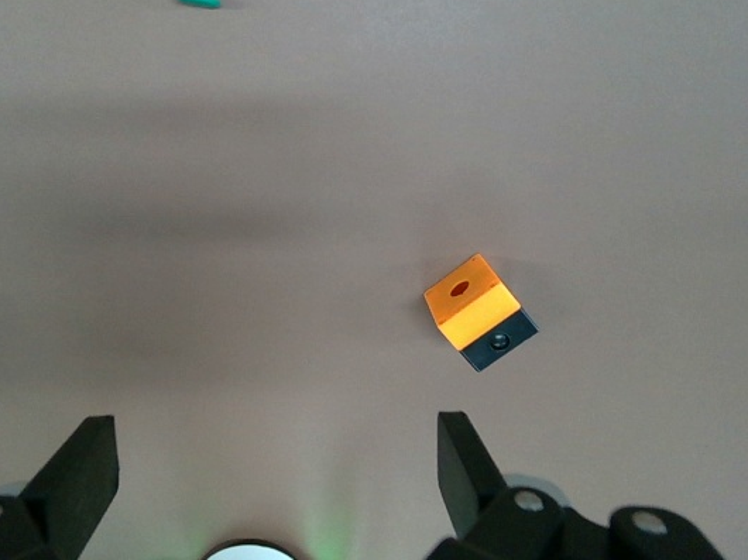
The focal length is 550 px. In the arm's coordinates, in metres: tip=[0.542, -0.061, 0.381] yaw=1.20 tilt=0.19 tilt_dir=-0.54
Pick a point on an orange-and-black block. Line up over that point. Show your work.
Orange-and-black block: pixel (477, 313)
Where the gripper would land: (311, 166)
Gap right in the image ≈ 0.154 m
Gap up in the image ≈ -0.125 m
Image right, in the arm's axes = (cos(yaw), sin(yaw)) = (cos(1.20), sin(1.20)) = (0.362, 0.932)
Image up, in the arm's axes = (-sin(yaw), cos(yaw)) = (-0.932, 0.362)
Move = gap right × image right + gap up × image up = 0.154 × (0.362, 0.932) + (-0.125) × (-0.932, 0.362) = (0.172, 0.098) m
Target = tip + move = (0.542, -0.061) + (0.172, 0.098) = (0.714, 0.037) m
Length of the move = √(0.172² + 0.098²) = 0.198 m
Already lined up (within 0.02 m)? 0.198 ≥ 0.02, so no
